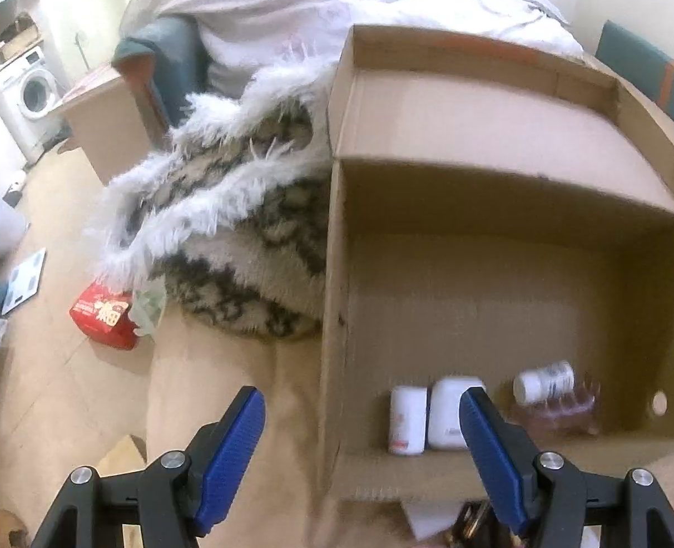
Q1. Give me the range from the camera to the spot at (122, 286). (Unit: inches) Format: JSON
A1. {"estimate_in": 11.0}

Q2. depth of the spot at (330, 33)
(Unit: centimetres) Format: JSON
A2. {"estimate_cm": 37.5}

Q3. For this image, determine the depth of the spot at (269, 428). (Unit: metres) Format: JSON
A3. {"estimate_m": 0.240}

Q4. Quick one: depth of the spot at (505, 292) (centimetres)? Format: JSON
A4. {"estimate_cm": 26.0}

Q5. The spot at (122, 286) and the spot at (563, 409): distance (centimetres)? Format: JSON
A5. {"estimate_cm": 40.9}

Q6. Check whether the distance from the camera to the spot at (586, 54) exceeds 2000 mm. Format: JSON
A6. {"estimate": false}

